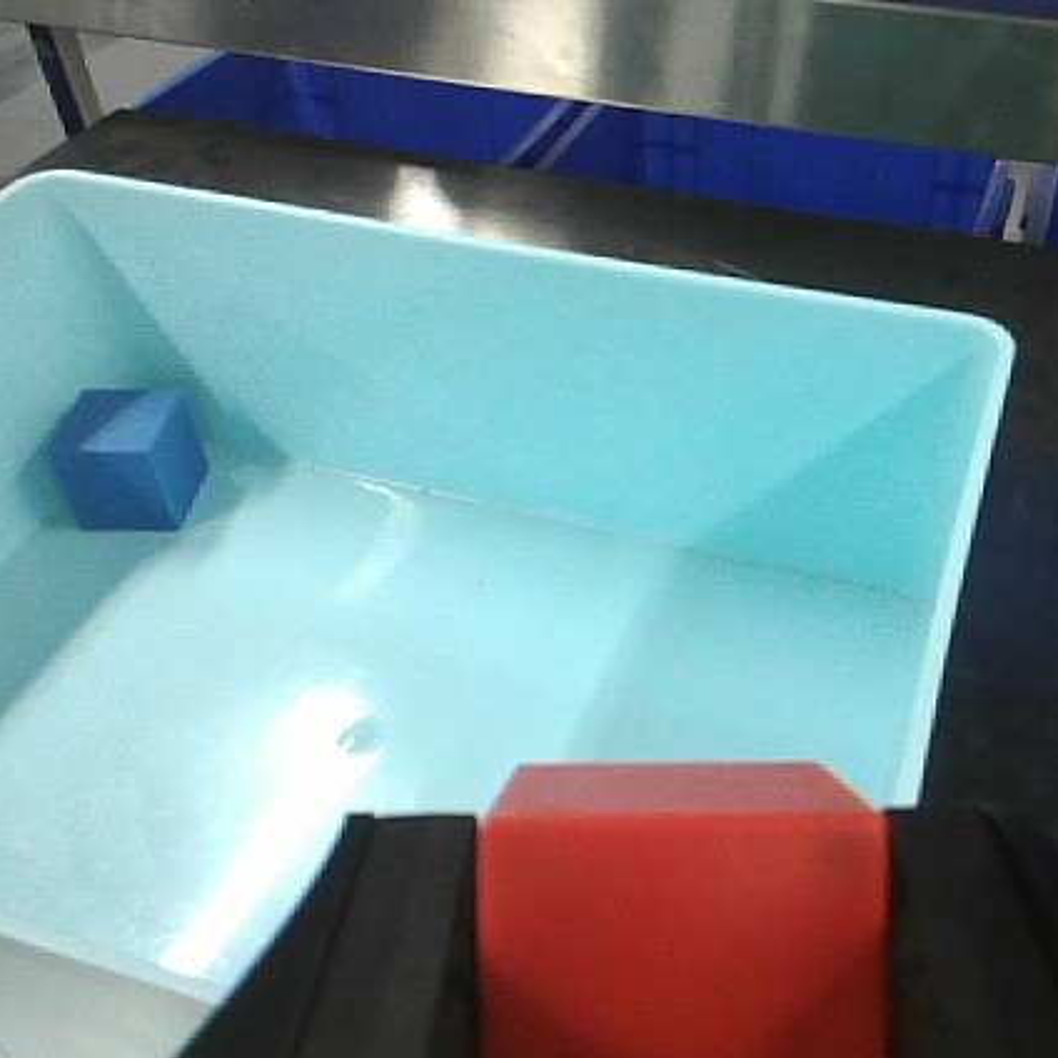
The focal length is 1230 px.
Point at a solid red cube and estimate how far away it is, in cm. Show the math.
Pixel: (687, 917)
Endpoints: (482, 980), (884, 980)
Apparent size = 884 - 482 = 402 px
Actual size ≈ 3.2 cm
Depth = focal length × actual size / apparent size = 1230 × 3.2 / 402 = 9.8 cm
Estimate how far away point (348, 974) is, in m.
0.085
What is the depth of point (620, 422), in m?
0.399
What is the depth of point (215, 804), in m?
0.348
